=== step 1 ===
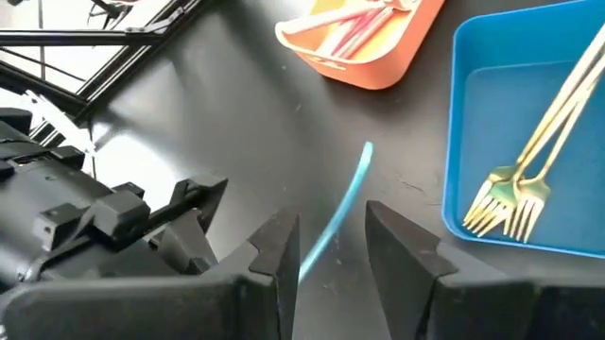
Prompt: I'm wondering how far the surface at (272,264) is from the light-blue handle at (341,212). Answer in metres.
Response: 0.277 m

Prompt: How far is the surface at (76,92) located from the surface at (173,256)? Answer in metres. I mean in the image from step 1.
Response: 0.647 m

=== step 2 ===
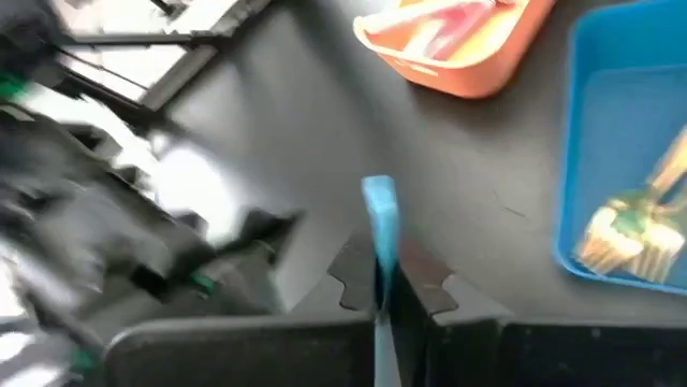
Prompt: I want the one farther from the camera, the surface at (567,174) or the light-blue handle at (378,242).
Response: the surface at (567,174)

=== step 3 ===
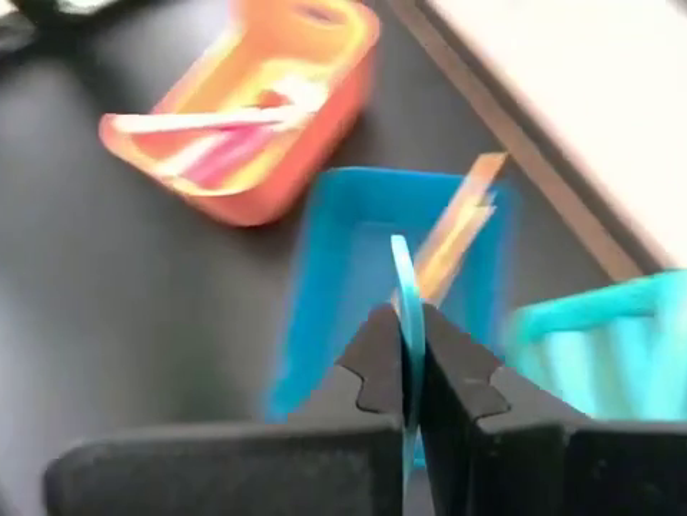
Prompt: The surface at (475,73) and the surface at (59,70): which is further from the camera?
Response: the surface at (59,70)

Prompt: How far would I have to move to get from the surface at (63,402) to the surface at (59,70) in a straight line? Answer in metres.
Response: 0.394 m

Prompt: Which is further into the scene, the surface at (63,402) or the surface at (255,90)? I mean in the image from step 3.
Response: the surface at (255,90)

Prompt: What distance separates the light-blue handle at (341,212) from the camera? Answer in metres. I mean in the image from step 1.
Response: 0.335 m

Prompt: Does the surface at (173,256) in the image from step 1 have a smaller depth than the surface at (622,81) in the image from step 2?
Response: yes

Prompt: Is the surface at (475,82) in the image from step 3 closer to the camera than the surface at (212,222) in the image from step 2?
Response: yes

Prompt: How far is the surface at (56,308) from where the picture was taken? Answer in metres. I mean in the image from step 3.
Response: 0.413 m

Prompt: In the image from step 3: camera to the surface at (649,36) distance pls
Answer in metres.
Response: 0.432 m

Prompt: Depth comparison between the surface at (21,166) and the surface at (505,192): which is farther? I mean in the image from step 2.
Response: the surface at (505,192)

